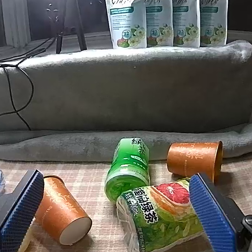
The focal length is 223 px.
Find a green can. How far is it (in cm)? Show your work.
Location: (130, 169)
Endpoints: (108, 171), (148, 169)
Apparent span = √((148 − 108)² + (171 − 169)²) = 40 px
Physical span ≈ 5.8 cm
Depth = focal length × physical span ÷ apparent span = 223 × 5.8 ÷ 40 = 32.3 cm
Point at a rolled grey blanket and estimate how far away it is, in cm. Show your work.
Location: (95, 141)
Endpoints: (95, 131), (96, 162)
Apparent span = √((96 − 95)² + (162 − 131)²) = 31 px
Physical span ≈ 6.0 cm
Depth = focal length × physical span ÷ apparent span = 223 × 6.0 ÷ 31 = 43.2 cm
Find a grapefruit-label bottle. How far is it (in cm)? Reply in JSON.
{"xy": [158, 217], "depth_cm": 20.2}
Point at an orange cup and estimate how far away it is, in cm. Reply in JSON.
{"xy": [61, 210], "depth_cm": 24.6}
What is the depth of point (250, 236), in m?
0.064
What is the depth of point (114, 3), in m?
0.476
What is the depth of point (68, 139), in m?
0.428
